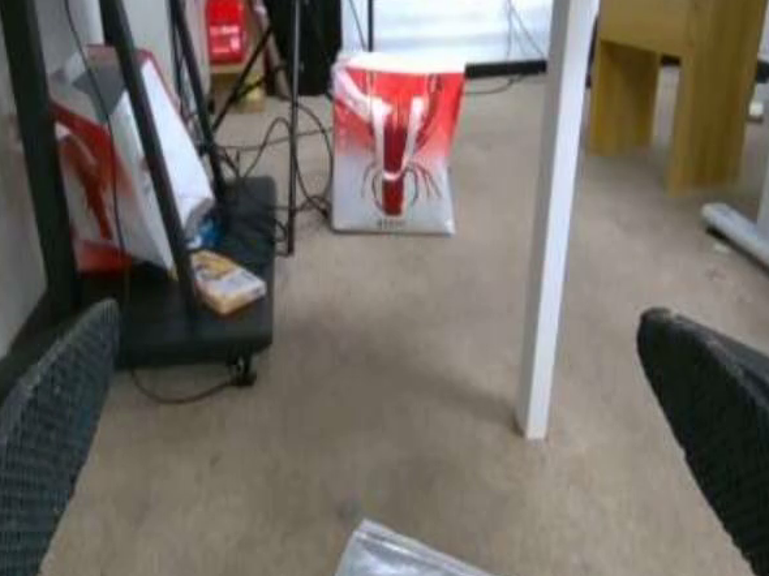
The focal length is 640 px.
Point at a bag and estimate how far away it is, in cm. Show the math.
Pixel: (395, 104)
Edge pixels: (334, 141), (452, 144)
Apparent size = sqrt((452 - 334)^2 + (144 - 141)^2) = 118 px
True size: about 26.6 cm
Depth = focal length * true size / apparent size = 640 * 26.6 / 118 = 144.3 cm
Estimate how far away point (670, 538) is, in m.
0.739
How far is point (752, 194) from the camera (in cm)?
164.4
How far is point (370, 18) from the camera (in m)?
2.684
